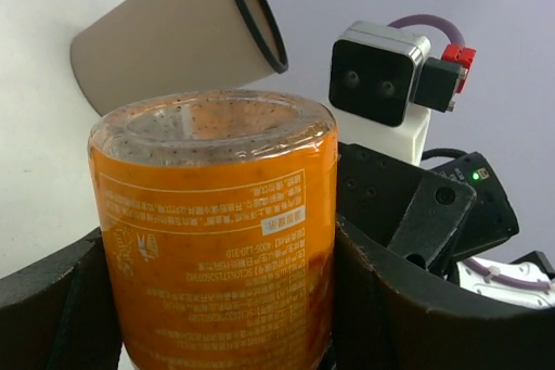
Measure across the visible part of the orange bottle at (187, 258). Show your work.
True span ≈ 5.7 cm
Endpoints: (106, 258), (333, 258)
Apparent span = 333 - 106 = 227 px
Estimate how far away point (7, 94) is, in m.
0.43
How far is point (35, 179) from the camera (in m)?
0.42
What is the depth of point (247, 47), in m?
0.50
